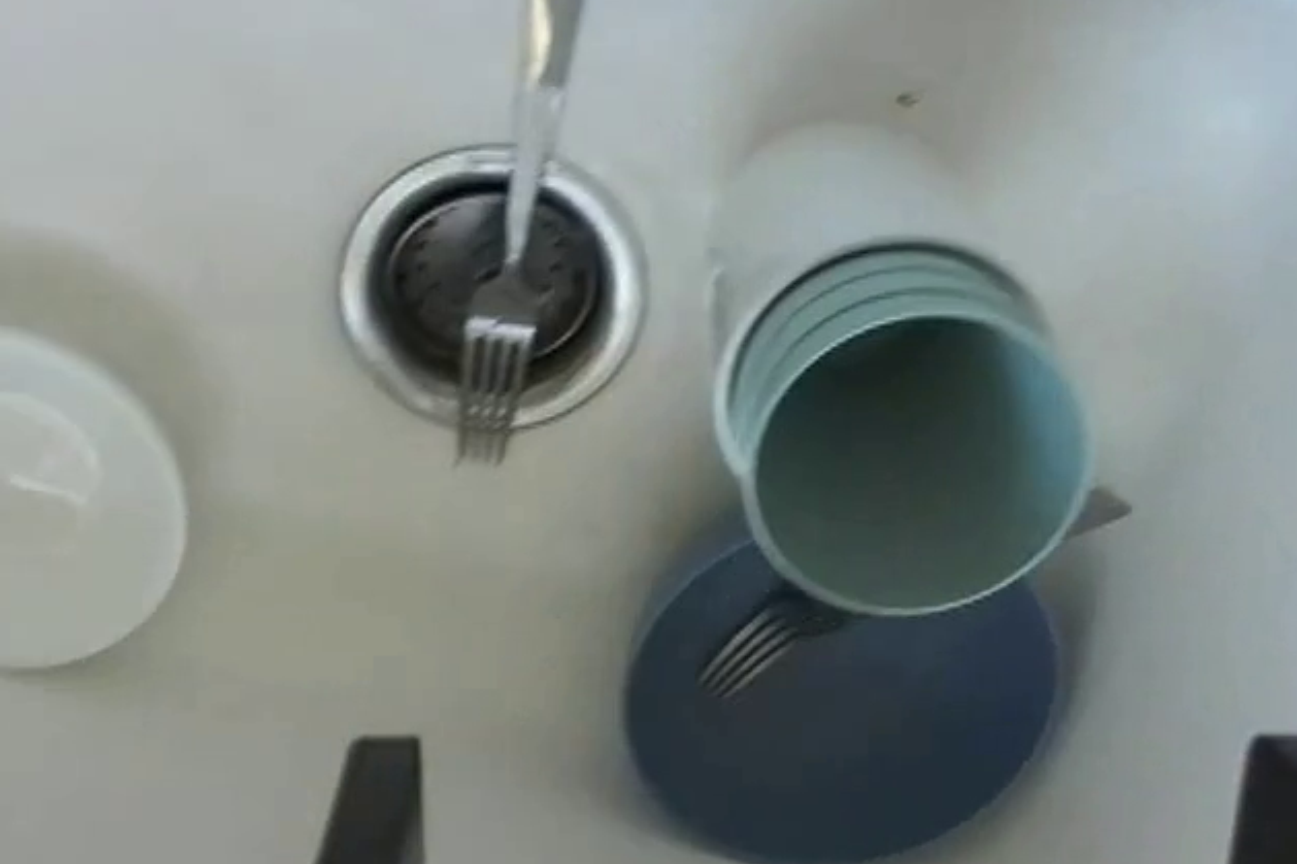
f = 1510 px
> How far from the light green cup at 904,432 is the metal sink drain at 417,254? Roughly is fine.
20 cm
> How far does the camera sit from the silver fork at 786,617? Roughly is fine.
62 cm
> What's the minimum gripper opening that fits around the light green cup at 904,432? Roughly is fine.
9 cm
